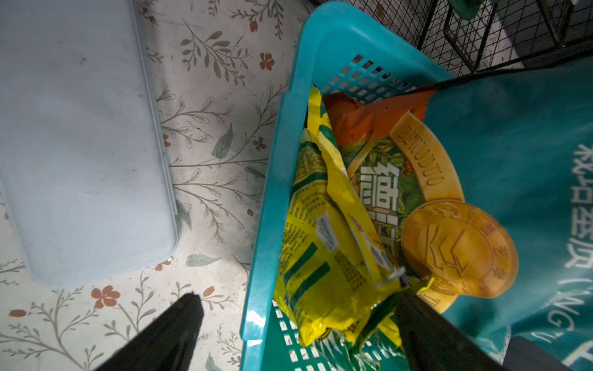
**Question:** Where along the depth axis is point 453,275, counting from the camera?
**Answer:** 11.6 centimetres.

**Question:** Where along the depth axis is point 455,248, counting from the camera?
**Answer:** 11.3 centimetres.

**Question:** Where along the depth axis is point 299,274, counting from the camera?
**Answer:** 12.5 centimetres.

